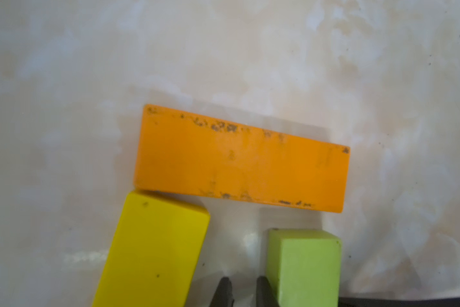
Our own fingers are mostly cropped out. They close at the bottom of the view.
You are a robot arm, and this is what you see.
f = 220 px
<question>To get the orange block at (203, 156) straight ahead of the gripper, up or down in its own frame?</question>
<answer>up</answer>
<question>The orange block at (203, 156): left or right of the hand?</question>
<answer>left</answer>
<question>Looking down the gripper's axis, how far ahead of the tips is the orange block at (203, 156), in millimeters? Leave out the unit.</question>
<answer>11</answer>
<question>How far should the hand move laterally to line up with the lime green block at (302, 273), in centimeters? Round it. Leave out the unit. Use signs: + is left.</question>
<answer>-2</answer>
